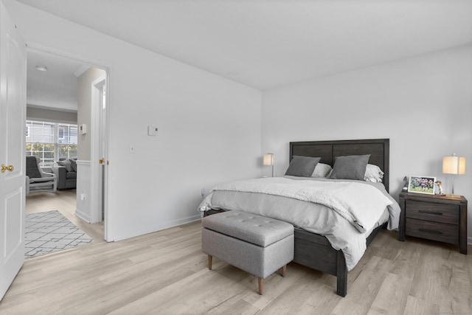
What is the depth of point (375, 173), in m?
3.443
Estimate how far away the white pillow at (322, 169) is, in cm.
384.2
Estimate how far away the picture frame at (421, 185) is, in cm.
310.9
